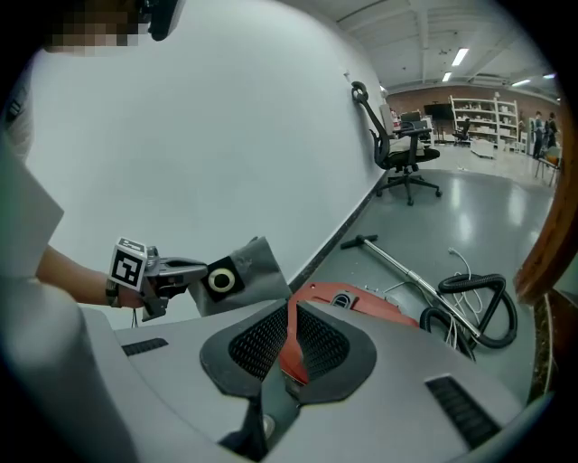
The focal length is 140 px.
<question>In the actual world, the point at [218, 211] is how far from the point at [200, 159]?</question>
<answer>Around 19.2 cm.</answer>
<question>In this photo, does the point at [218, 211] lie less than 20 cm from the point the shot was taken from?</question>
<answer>No.</answer>
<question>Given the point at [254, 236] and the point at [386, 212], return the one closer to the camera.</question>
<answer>The point at [254, 236].</answer>
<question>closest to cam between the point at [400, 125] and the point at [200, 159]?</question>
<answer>The point at [200, 159].</answer>
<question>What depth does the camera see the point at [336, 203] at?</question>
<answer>Around 90.7 cm.</answer>
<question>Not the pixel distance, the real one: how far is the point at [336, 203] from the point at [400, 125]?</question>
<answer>Around 127.2 cm.</answer>
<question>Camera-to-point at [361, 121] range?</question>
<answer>Around 104.0 cm.</answer>
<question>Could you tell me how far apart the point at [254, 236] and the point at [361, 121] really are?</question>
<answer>Around 146.0 cm.</answer>
